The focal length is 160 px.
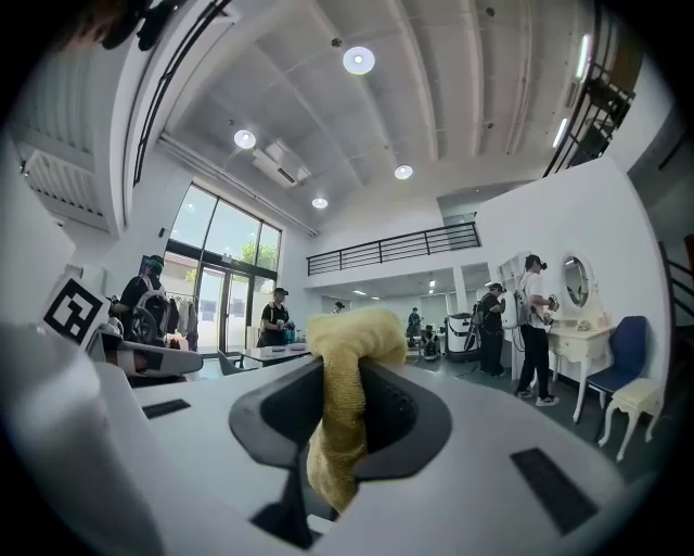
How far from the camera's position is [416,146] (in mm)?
4262

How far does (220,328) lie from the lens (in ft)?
11.892

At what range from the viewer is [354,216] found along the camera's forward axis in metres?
6.085

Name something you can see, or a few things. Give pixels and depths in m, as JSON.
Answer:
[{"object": "cloth", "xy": [342, 404], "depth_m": 0.078}]

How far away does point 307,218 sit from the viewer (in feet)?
21.170

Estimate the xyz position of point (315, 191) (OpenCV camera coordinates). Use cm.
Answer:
(-117.8, -323.1, 581.9)

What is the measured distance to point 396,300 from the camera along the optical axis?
236.57 inches

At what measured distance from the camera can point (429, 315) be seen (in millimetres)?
5225

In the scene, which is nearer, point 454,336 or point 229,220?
point 454,336

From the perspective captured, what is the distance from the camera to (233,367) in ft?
4.337

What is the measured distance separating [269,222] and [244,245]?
4.422ft

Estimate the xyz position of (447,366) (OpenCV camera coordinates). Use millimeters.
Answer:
(2109, 1881, 2826)

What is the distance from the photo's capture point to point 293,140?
12.536ft

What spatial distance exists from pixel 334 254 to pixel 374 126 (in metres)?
4.474

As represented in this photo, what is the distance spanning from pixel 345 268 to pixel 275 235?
292.5 centimetres

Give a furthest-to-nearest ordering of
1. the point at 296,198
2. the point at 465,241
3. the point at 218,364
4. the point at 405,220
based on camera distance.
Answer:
the point at 296,198 → the point at 405,220 → the point at 465,241 → the point at 218,364

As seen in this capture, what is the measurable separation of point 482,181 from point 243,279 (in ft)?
26.905

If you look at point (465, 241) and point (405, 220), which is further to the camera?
point (405, 220)
